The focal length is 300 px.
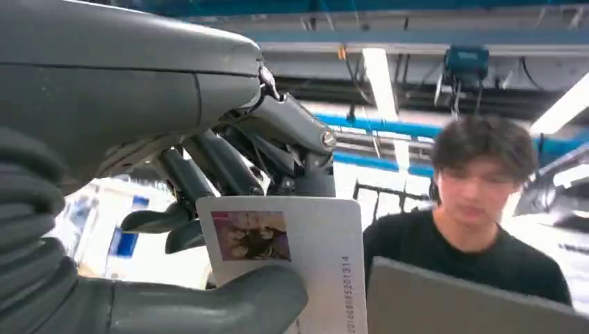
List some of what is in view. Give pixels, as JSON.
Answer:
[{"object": "card", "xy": [299, 258]}]

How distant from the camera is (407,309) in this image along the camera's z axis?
1.065ft

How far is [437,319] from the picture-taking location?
0.31m
